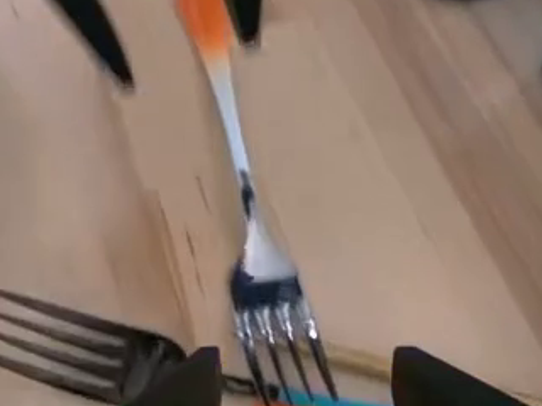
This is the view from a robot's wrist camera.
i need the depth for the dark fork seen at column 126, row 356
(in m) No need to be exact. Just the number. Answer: 0.18
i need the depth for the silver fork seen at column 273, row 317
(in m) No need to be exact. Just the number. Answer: 0.18
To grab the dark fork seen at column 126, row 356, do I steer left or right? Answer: left
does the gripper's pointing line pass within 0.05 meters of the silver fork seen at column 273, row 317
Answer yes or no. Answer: yes
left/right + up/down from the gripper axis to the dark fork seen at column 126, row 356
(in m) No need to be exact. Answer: left: 0.06 and down: 0.03
